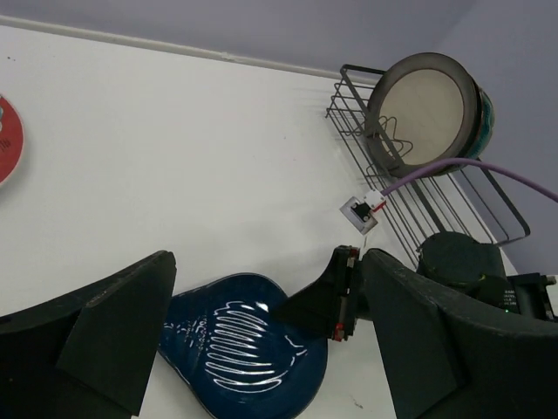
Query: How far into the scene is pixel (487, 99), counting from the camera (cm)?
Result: Its depth is about 59.6 centimetres.
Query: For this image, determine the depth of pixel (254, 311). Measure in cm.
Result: The depth is 40.2 centimetres.
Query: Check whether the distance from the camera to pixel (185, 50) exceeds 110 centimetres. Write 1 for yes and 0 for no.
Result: 0
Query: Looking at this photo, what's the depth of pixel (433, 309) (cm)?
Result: Maybe 8.0 centimetres.
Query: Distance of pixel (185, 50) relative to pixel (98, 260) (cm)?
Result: Close to 45.0 centimetres.
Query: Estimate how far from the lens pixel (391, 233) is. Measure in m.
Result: Maybe 0.610 metres.
